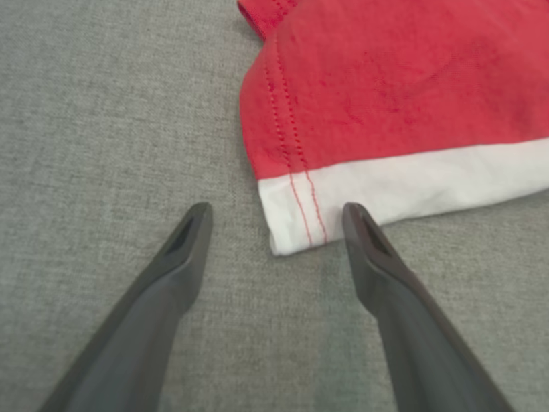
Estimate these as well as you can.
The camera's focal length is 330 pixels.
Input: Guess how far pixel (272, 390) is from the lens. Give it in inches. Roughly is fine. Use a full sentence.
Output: The distance between the camera and pixel (272, 390) comes out to 3 in.
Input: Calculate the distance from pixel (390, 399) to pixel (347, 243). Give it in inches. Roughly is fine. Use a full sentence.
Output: In the real scene, pixel (390, 399) and pixel (347, 243) are separated by 2 in, point to point.
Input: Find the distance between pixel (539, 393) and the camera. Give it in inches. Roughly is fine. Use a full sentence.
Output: The camera is separated from pixel (539, 393) by 4 in.
